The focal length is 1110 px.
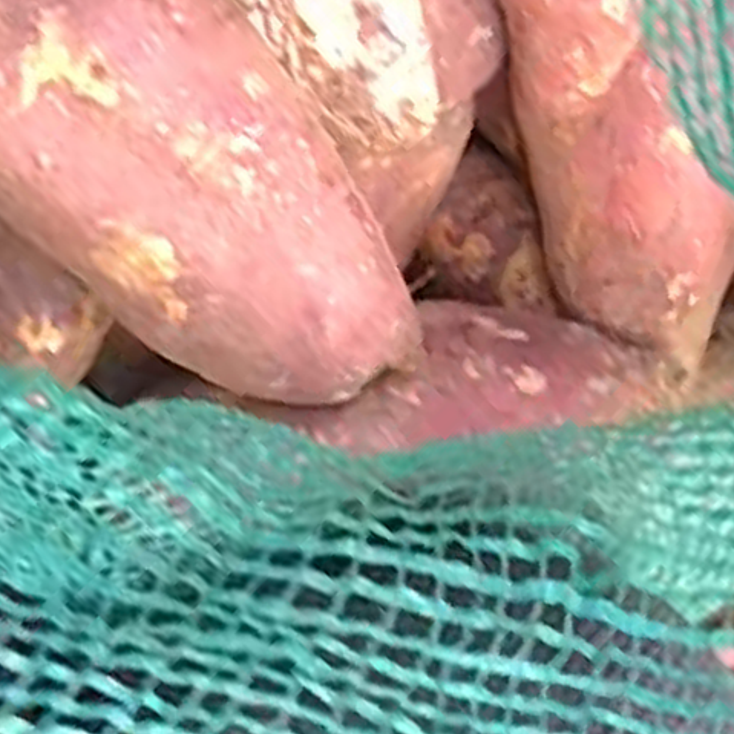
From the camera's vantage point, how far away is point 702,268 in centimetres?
26.6

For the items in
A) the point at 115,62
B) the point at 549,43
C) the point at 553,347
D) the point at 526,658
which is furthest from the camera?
the point at 553,347

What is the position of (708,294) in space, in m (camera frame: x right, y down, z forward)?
(0.085, -0.018, 0.272)

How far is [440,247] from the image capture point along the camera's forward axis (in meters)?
0.31

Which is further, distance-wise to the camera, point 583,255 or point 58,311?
point 583,255

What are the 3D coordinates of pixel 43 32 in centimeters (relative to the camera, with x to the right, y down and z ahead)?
(-6.0, -6.2, 20.9)

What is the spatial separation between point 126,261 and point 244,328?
0.084 ft

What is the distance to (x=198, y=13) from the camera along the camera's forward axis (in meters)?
0.21

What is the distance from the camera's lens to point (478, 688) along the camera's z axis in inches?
5.73

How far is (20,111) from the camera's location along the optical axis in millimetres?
212

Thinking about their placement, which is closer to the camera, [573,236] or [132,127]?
[132,127]

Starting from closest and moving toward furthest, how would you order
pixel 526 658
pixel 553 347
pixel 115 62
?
pixel 526 658 < pixel 115 62 < pixel 553 347

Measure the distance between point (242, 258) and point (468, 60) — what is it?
3.07 inches

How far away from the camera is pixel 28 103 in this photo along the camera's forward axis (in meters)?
0.21

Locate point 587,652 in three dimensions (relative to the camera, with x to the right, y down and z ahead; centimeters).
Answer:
(3.1, 4.0, 15.8)

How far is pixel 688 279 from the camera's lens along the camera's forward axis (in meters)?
0.27

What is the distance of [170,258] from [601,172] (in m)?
0.11

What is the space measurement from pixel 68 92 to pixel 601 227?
127mm

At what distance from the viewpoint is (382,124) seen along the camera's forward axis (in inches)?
8.95

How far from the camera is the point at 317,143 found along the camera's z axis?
219 millimetres

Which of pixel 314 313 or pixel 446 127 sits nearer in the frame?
pixel 314 313

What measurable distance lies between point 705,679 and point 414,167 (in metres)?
0.15

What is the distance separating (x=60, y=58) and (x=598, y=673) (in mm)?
144
